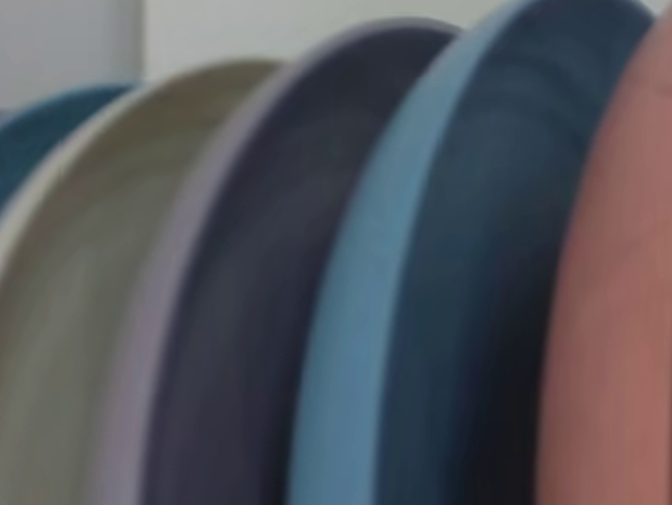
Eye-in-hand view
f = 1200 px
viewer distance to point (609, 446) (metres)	0.134
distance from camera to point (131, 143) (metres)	0.233
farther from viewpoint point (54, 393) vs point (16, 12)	point (16, 12)
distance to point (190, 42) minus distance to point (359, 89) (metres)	0.208
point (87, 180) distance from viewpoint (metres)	0.226
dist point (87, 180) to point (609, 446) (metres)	0.124
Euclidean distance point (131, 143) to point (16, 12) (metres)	0.255
